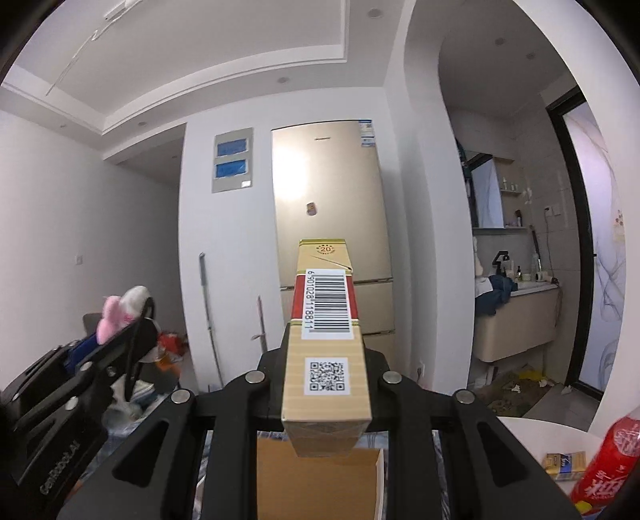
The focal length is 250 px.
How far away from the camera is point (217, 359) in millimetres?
1704

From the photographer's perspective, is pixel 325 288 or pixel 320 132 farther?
pixel 320 132

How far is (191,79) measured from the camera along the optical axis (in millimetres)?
1346

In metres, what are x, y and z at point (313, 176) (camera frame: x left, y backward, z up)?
(0.030, -1.120, 0.434)

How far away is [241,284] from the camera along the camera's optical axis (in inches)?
66.16

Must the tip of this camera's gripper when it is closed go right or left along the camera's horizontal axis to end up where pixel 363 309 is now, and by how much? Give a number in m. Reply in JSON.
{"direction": "right", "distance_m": 0.203}

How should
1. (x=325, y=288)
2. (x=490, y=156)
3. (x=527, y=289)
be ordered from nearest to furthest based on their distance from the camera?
(x=325, y=288)
(x=527, y=289)
(x=490, y=156)

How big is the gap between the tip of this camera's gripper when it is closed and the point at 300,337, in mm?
57

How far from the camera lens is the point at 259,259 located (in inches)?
65.63

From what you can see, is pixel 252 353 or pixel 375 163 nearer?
pixel 375 163

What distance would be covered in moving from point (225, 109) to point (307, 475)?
230.9cm

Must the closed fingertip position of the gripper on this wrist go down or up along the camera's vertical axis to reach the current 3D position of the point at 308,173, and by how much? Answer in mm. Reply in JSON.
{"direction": "up", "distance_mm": 488}

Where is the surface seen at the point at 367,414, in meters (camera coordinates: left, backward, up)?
(-0.012, -0.055, -0.038)

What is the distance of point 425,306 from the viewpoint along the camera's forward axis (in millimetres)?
1345

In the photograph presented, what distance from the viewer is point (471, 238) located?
114.1 centimetres

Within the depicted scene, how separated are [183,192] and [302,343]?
2062 mm

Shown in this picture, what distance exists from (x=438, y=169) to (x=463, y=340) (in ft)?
3.13

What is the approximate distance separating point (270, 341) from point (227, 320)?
0.36 metres

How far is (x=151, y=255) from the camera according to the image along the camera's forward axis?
9.027 ft

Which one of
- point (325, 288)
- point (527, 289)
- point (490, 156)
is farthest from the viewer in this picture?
point (490, 156)

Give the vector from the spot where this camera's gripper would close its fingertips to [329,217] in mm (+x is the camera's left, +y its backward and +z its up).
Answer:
(-44, -989, 265)

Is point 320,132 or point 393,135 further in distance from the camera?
point 393,135

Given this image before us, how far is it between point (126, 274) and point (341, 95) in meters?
2.97

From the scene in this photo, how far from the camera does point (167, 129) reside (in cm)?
173.1

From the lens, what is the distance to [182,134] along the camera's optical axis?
1900mm

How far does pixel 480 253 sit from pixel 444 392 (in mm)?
1019

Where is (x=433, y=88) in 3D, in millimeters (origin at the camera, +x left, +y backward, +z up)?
(-712, -1113, 1120)
